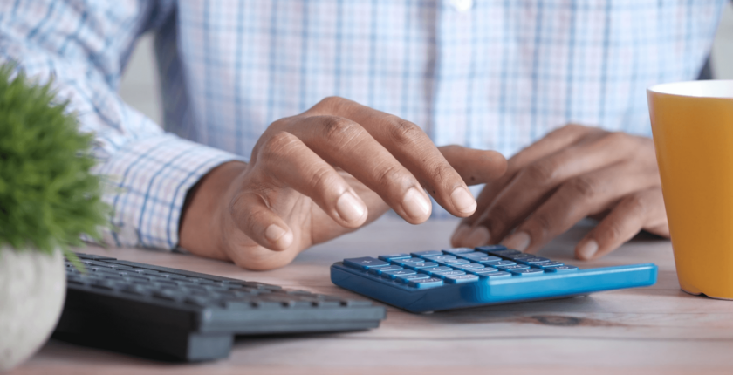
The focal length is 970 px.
Operator: The blue calculator — real length?
Robot: Around 14.5 centimetres long.
Operator: Between the black keyboard and the calculator key at pixel (365, 262), what's closest to the camera?
Robot: The black keyboard is closer to the camera.
Operator: If I drew a straight line from the black keyboard at pixel (190, 311) to the calculator keypad at pixel (457, 266), how long would it be?
Robot: Roughly 15.2 centimetres.
Operator: Measure longest side of the calculator keypad.
Robot: My estimate is 10.8 centimetres.
